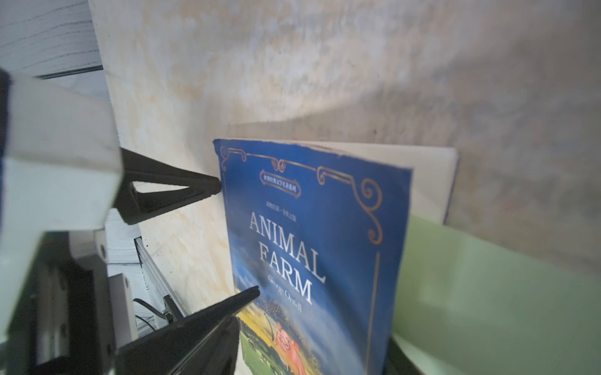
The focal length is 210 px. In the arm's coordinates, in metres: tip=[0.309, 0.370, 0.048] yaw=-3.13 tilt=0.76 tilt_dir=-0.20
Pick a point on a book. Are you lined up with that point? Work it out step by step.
Book: at (332, 287)
Spot straight below the gripper: (323, 293)
Gap right in the image ≈ 0.005 m
Gap up in the image ≈ 0.006 m
Image right, in the arm's axes = (cos(yaw), sin(yaw)) = (cos(-3.13), sin(-3.13)) = (-1.000, -0.012)
Image up, in the arm's axes = (-sin(yaw), cos(yaw)) = (0.012, -1.000)
Move = gap right × image right + gap up × image up = 0.005 × (-1.000, -0.012) + 0.006 × (0.012, -1.000) = (-0.005, -0.006) m
Target = tip + move = (0.309, 0.370) + (-0.005, -0.006) = (0.304, 0.364) m
Distance to move = √((-0.005)² + (-0.006)²) = 0.008 m
Lined up (within 0.02 m)? 0.008 < 0.02, so yes
